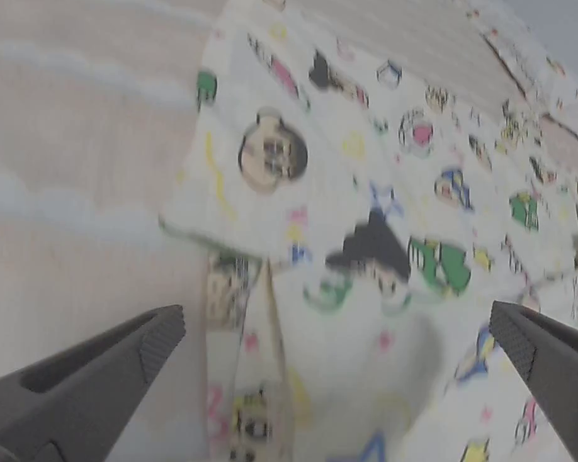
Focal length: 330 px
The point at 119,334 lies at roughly 8.0 centimeters from the camera.
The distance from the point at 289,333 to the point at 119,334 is 6.3 centimeters.
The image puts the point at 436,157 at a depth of 25.6 centimeters.
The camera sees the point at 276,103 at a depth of 18.6 centimeters.
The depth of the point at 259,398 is 11.5 centimeters.
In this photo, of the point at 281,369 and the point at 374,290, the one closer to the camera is the point at 281,369.
